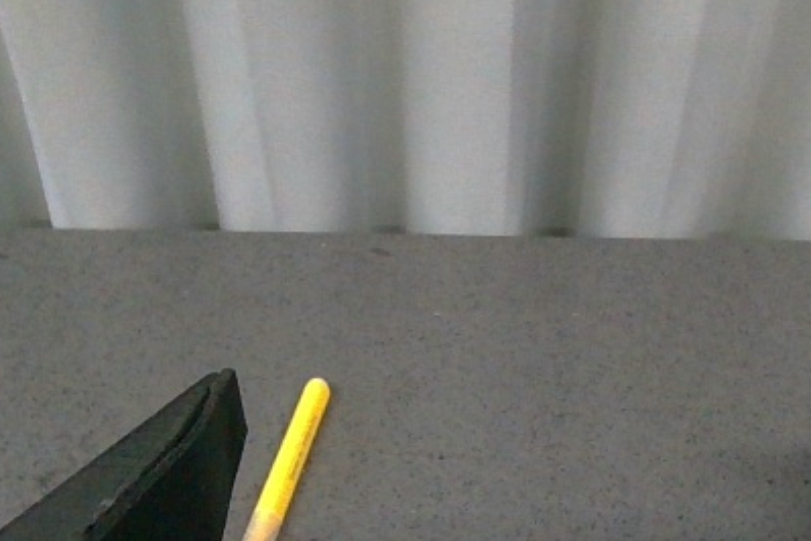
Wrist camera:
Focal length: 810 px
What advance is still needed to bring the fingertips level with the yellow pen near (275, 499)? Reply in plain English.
For the fingertips to be even with the yellow pen near (275, 499), the arm must advance 209mm.
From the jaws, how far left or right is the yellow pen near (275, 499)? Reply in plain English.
The side offset from the fingertips to the yellow pen near (275, 499) works out to 116mm to the left.
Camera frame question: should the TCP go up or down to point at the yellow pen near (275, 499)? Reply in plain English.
For the jaws to point directly at the yellow pen near (275, 499), the camera frame direction is down.
